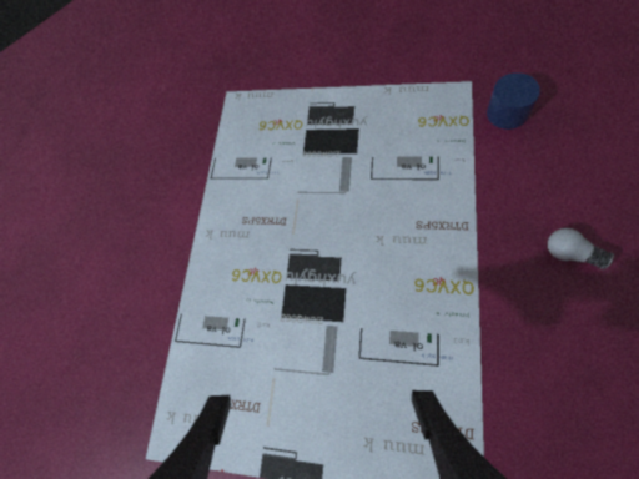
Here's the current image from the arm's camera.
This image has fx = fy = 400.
<question>Depth estimate for the spot at (589, 109), please. [inches]</question>
<answer>11.7 in.</answer>
<question>The spot at (54, 298) closer than the bulb at (577, 248)? Answer yes or no.</question>
<answer>No.</answer>
<question>please estimate depth for the cylinder at (512, 100)
[inches]</question>
<answer>11.1 in.</answer>
<question>Ranking the spot at (605, 186) and the spot at (43, 187) by distance from the camera, which comes out farther?</question>
<answer>The spot at (43, 187).</answer>
<question>Depth order question: does the spot at (78, 337) come after the spot at (547, 472) going away from the camera? Answer yes or no.</question>
<answer>Yes.</answer>
<question>the depth at the spot at (288, 306), in inches?</question>
<answer>11.1 in.</answer>
<question>What is the true 3D distance from the bulb at (577, 248) to the spot at (43, 187), in inches?</question>
<answer>16.8 in.</answer>
